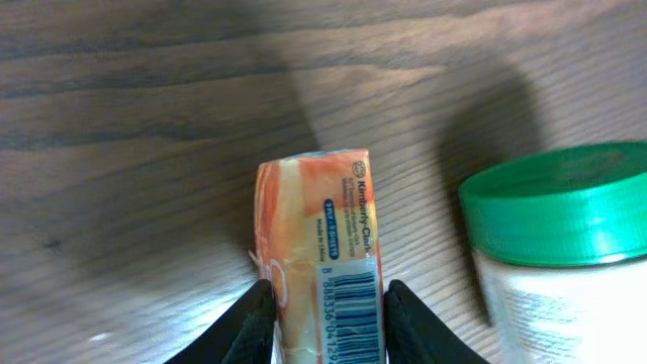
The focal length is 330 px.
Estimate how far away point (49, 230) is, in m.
0.109
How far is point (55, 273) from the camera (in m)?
0.110
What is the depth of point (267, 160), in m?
0.127
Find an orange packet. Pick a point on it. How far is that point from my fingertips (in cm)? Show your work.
Where the fingertips would meet: at (322, 298), depth ≈ 9.5 cm
Orange packet: at (315, 220), depth ≈ 8.2 cm
Forward = object depth - fingertip depth = 8.2 - 9.5 = -1.3 cm
Right of the fingertips ≈ -0.2 cm
Down from the fingertips ≈ -2.4 cm
Total distance = √(forward² + right² + down²) = √((-1.3)² + (-0.2)² + (-2.4)²) = 2.7 cm
